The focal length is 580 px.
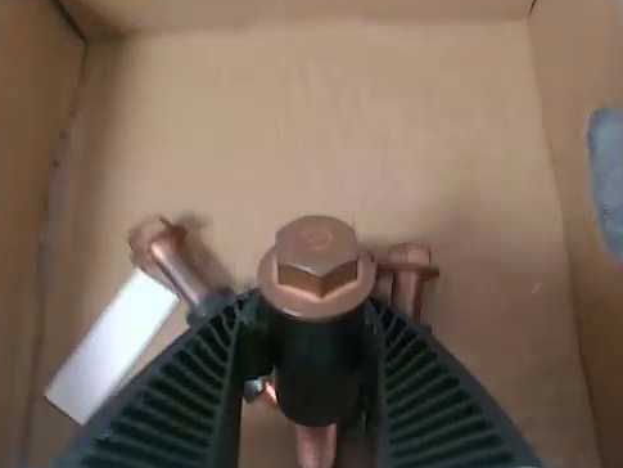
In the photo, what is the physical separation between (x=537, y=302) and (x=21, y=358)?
173 mm

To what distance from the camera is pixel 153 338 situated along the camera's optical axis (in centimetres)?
20.6

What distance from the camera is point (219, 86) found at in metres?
0.24

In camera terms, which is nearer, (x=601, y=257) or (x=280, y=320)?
(x=280, y=320)

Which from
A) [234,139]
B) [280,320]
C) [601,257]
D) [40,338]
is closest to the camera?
[280,320]

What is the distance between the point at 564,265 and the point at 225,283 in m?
0.12

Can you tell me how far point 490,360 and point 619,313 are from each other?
0.147 feet

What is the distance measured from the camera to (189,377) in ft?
0.33

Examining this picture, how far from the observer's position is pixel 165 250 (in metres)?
0.20

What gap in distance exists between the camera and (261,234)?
0.708 ft

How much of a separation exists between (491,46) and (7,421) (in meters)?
0.22

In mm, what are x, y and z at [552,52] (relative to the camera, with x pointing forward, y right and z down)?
(208, 89, -67)

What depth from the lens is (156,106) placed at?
23.7 centimetres

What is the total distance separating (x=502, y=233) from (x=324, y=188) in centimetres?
6.8

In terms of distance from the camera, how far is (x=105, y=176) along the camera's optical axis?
22.8cm

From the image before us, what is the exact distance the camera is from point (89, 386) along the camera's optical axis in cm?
20.2

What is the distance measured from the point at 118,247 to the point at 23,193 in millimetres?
36

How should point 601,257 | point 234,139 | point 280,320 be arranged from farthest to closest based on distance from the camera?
point 234,139 > point 601,257 > point 280,320

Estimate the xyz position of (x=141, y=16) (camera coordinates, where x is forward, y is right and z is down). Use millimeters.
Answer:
(231, -67, -86)

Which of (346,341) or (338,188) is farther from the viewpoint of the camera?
(338,188)

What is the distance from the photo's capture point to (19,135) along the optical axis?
20.0 centimetres

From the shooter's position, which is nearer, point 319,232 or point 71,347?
point 319,232

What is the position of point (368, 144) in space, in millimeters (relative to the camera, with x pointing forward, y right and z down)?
(224, 22, -35)
